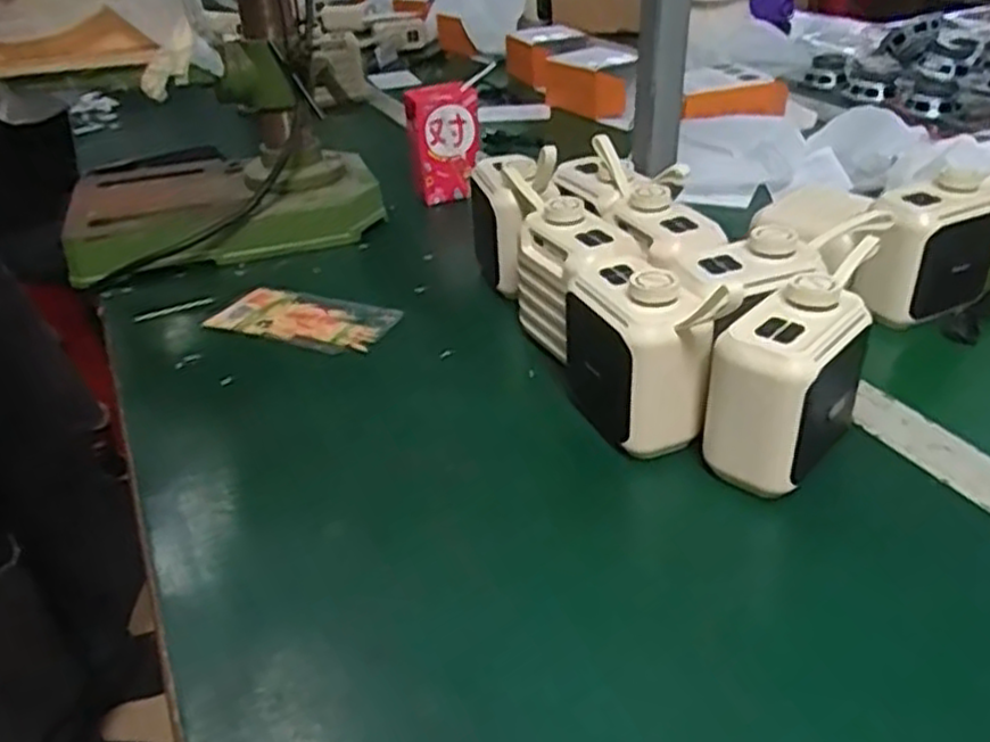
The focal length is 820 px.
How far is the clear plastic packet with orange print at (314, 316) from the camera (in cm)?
62.6
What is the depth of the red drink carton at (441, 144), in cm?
82.6
